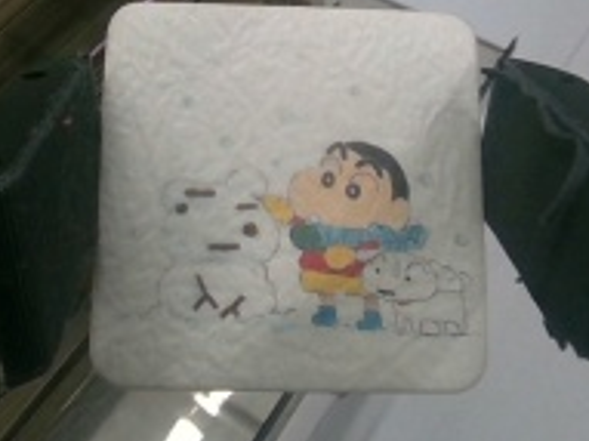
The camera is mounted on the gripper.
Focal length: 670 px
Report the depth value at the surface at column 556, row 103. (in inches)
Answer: about 3.3 in
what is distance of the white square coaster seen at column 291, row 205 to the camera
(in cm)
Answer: about 9.1 cm
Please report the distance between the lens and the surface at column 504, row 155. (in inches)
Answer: about 3.7 in
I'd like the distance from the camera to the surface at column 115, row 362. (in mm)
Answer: about 87 mm
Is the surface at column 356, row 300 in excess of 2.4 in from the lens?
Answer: yes
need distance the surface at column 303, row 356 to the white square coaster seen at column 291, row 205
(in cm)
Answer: about 2.0 cm
